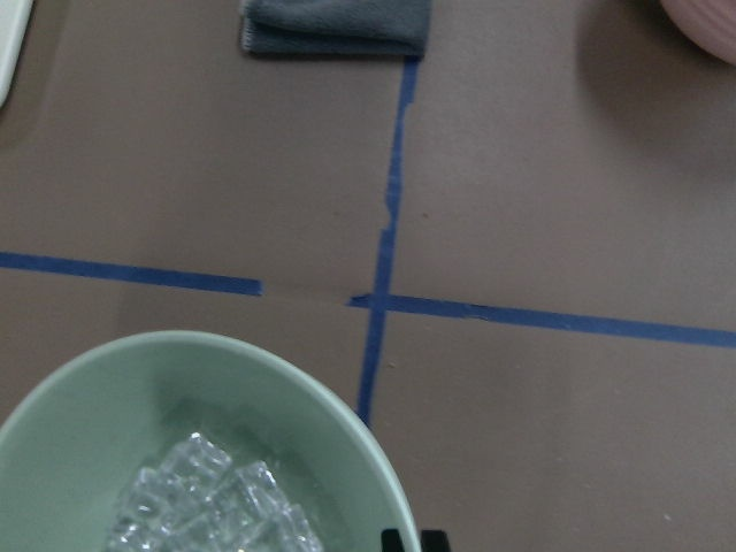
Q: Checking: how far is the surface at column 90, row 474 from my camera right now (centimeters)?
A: Looks like 20.0 cm.
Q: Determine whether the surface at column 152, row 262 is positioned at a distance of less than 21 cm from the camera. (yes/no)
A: No.
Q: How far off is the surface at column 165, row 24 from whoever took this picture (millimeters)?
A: Close to 361 mm.
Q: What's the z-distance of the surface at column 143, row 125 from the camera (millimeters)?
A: Maybe 347 mm.
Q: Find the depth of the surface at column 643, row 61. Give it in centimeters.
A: Estimated at 35.4 cm.
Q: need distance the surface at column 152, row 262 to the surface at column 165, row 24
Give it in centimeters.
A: roughly 16.6 cm
